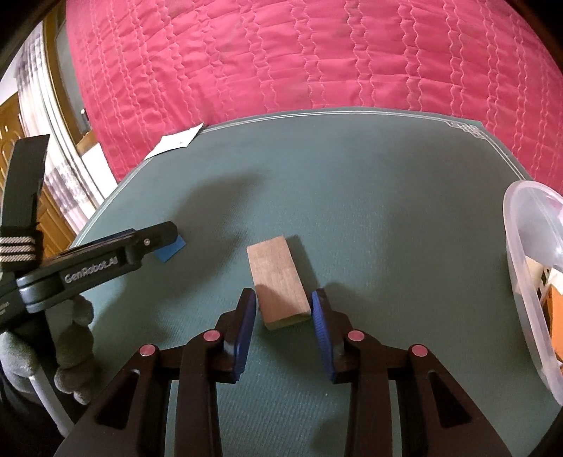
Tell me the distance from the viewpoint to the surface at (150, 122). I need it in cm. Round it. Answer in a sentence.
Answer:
In camera coordinates, the surface at (150, 122) has a depth of 47 centimeters.
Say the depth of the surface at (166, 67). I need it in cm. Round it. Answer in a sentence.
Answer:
The surface at (166, 67) lies at roughly 35 centimeters from the camera.
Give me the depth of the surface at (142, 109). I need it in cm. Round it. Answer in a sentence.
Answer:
The range from the camera to the surface at (142, 109) is 44 centimeters.
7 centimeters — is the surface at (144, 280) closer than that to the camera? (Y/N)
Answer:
N.
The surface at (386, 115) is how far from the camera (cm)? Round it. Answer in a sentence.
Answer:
Measured from the camera, the surface at (386, 115) is 31 centimeters away.
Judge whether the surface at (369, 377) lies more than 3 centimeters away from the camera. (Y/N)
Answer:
Y.
